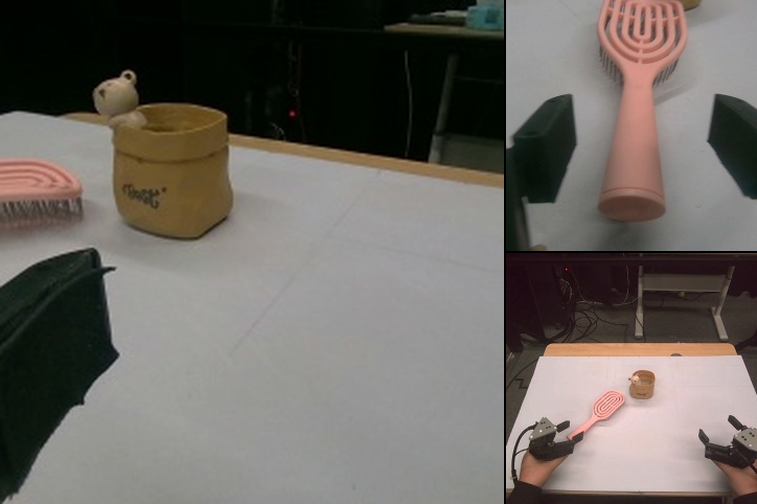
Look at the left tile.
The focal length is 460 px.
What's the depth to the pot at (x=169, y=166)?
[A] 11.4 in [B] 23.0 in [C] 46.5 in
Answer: [A]
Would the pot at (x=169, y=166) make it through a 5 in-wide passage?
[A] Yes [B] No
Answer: [A]
